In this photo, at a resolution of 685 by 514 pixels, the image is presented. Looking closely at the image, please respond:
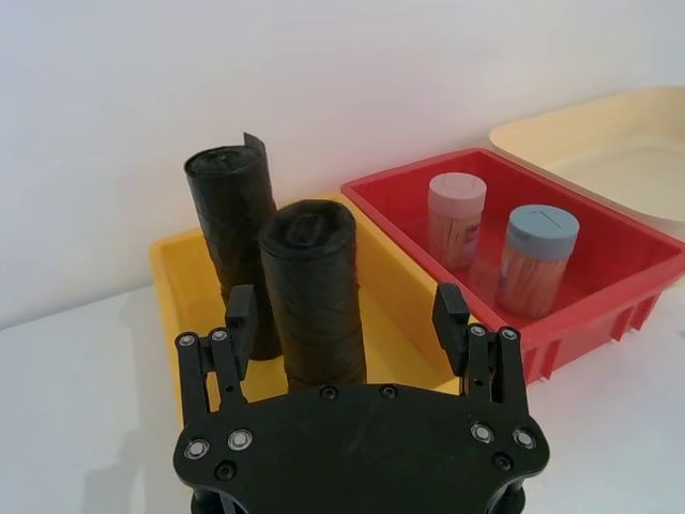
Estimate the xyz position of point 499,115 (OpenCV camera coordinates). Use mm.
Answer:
(186, -163, 504)

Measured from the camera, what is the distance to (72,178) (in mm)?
331

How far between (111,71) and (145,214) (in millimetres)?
119

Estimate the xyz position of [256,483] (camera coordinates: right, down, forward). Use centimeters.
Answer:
(-2.0, 5.3, 9.5)

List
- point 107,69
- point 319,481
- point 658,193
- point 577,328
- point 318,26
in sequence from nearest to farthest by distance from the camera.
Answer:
point 319,481 < point 577,328 < point 107,69 < point 318,26 < point 658,193

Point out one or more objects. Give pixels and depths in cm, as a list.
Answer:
- garbage bag [311,283]: 17.2 cm

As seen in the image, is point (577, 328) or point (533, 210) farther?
point (533, 210)

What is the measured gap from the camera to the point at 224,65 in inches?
13.76

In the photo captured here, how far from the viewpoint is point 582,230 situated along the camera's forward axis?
1.194ft

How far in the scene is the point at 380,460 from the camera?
3.92 inches

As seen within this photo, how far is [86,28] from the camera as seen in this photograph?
297 millimetres

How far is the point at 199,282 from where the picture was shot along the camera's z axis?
36.2 cm

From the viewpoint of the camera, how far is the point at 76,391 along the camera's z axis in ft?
1.014

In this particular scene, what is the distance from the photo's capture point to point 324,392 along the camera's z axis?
0.118m

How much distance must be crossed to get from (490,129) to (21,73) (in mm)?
457

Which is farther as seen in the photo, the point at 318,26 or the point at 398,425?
the point at 318,26

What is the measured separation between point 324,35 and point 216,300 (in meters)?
0.254

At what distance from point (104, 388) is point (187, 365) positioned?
0.728ft
